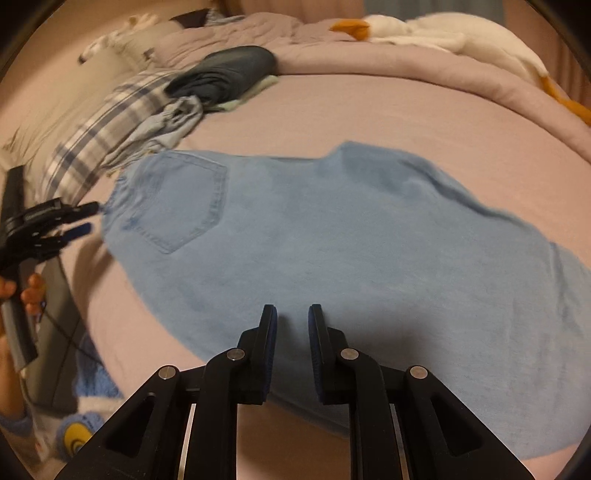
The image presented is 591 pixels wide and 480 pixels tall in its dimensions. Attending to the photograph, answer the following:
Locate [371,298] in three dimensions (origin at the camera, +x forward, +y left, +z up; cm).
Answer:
(13.1, -4.5, -2.8)

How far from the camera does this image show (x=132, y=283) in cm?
17.4

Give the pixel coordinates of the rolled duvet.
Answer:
[406, 63]

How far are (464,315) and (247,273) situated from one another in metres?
0.149

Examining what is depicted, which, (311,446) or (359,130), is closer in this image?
(311,446)

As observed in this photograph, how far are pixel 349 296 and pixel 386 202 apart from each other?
81 mm

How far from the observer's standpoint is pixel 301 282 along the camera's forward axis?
14.6 cm

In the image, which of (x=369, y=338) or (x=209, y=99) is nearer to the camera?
(x=369, y=338)

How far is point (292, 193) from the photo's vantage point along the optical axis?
7.31 inches

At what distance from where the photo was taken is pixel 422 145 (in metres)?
0.206

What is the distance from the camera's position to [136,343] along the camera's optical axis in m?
0.146

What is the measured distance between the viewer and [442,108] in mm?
249

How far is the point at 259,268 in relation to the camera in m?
0.157

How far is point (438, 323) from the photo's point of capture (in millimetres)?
112

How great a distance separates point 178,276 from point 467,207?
242 millimetres

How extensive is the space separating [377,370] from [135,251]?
0.232m

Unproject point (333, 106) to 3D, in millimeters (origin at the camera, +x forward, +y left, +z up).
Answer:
(295, -57, 223)

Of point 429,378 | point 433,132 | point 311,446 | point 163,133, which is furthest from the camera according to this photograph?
point 163,133
